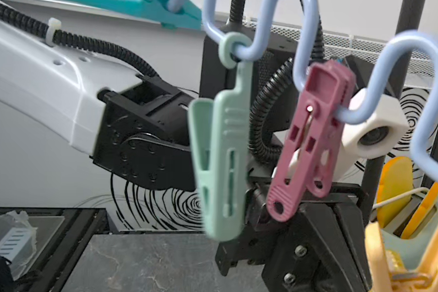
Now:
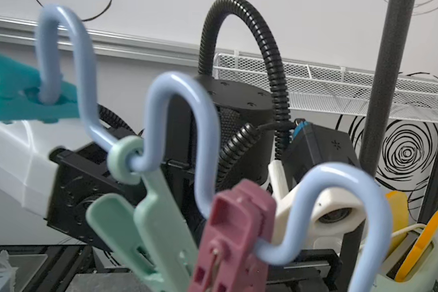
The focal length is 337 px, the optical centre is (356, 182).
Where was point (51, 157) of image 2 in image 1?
[99, 96]
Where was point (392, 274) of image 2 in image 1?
[398, 233]
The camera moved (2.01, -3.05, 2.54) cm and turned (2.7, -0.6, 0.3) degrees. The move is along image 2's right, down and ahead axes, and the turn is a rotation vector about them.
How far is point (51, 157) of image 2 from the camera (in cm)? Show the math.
Same point in image 1: (99, 96)
Lens distortion: small, but non-square pixels can throw off triangulation
Depth by eye: about 21.9 cm
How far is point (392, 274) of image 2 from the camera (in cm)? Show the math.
Same point in image 1: (398, 233)
Lens distortion: small, but non-square pixels can throw off triangulation
Depth by eye: about 55.3 cm
